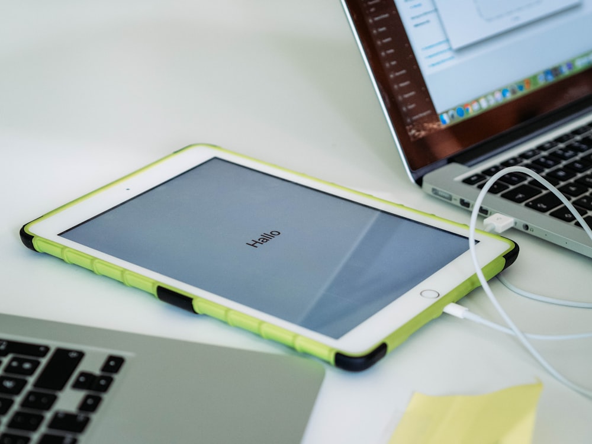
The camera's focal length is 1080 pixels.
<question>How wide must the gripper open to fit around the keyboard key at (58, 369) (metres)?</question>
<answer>0.014 meters</answer>
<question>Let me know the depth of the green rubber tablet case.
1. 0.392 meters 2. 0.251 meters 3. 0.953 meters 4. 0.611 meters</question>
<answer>4.</answer>
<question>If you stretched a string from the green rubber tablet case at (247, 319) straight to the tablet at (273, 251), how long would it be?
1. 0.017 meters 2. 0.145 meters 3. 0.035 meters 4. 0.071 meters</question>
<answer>4.</answer>
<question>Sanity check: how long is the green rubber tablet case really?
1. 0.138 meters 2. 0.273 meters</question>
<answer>2.</answer>
